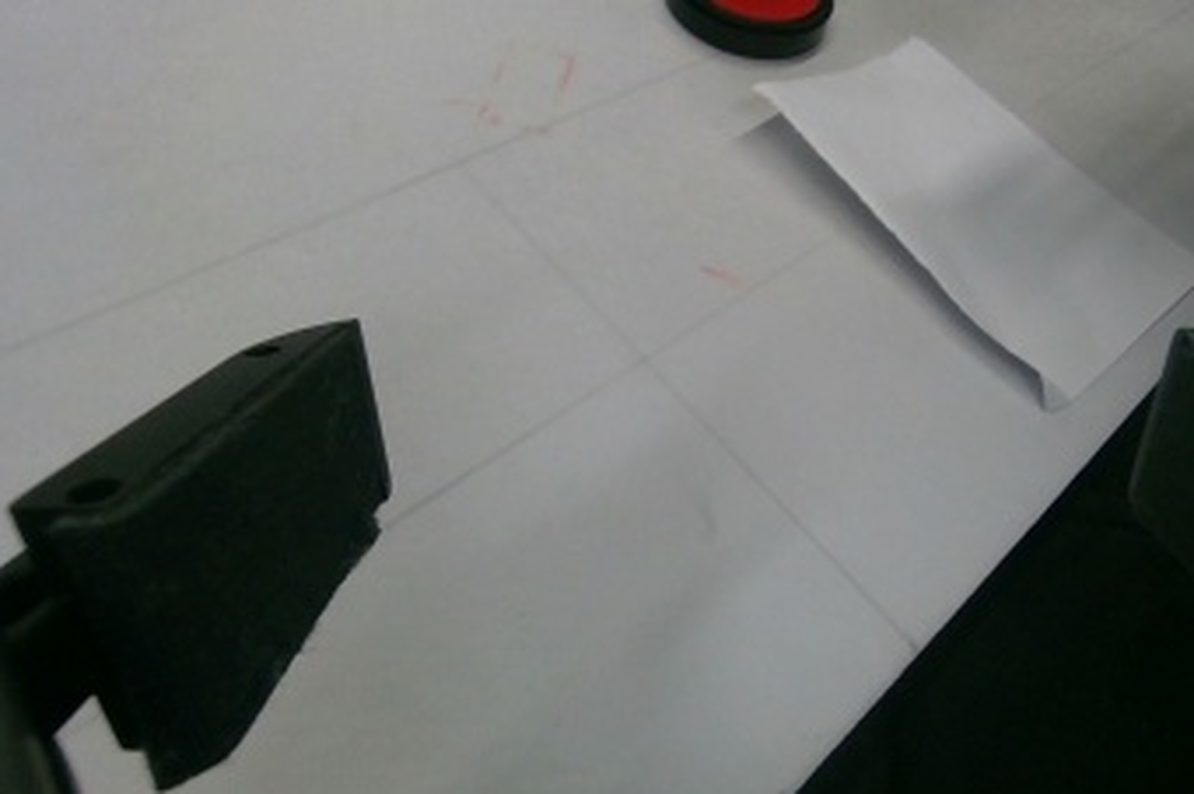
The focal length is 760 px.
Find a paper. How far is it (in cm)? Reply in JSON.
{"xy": [982, 211], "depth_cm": 27.8}
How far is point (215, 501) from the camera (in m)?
0.06
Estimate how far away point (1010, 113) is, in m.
0.31
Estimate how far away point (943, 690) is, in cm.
19.3
